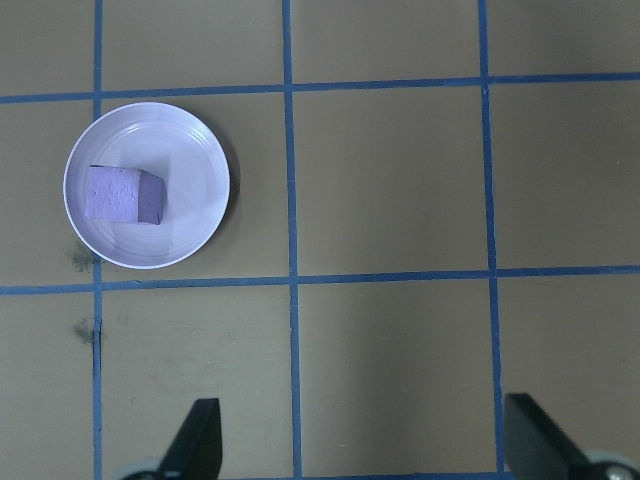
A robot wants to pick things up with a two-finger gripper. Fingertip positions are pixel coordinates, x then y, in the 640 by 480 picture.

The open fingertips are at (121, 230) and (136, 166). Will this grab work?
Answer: Yes

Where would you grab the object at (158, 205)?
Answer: [[95, 222], [156, 173]]

